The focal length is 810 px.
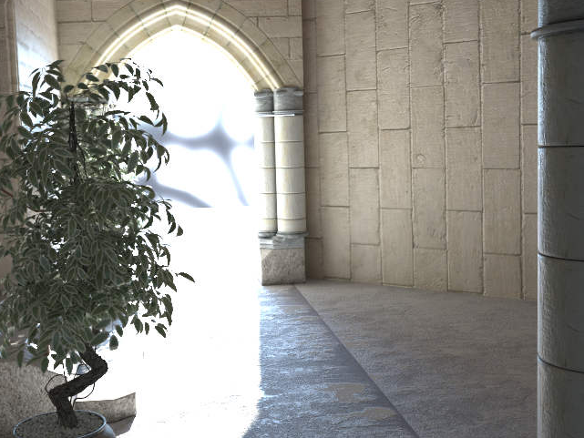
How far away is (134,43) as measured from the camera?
7.10 m

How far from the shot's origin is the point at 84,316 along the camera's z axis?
9.59 feet

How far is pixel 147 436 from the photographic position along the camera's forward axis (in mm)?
3618

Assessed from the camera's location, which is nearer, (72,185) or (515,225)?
(72,185)

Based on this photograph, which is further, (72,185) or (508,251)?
(508,251)

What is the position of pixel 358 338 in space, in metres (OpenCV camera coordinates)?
(0.43, 0.78, 5.32)

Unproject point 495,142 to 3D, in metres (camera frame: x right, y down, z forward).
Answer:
(1.59, -0.60, 6.45)

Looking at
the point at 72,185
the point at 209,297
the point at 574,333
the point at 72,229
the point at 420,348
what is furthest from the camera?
the point at 209,297

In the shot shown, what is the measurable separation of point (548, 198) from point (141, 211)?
1.75 meters

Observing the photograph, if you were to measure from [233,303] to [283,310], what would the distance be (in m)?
0.50

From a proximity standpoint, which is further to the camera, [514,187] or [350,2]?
[350,2]

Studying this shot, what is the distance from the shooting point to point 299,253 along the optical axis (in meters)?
7.31

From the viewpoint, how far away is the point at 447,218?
22.1ft

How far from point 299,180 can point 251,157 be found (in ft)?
6.26

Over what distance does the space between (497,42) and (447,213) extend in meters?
1.41

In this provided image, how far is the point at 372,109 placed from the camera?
7.06 m

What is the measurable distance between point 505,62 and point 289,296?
2530 millimetres

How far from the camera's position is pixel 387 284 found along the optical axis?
7.14 meters

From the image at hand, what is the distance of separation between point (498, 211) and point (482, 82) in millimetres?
1028

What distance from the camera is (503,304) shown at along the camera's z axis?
246 inches

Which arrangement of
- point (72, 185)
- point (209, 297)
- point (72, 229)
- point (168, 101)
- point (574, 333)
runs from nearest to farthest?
point (574, 333), point (72, 229), point (72, 185), point (209, 297), point (168, 101)

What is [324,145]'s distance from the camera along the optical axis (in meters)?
7.39

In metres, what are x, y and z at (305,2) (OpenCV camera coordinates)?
(0.12, -1.97, 7.36)
